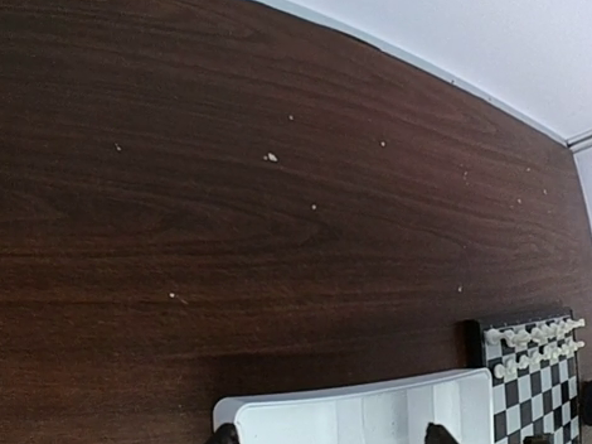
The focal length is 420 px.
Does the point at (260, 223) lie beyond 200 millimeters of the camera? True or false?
True.

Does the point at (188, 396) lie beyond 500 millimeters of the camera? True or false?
False.

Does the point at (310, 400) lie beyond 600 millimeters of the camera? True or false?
False.

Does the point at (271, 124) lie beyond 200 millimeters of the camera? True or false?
True.

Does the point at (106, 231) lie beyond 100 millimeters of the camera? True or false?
True.

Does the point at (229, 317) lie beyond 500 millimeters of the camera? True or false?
False.

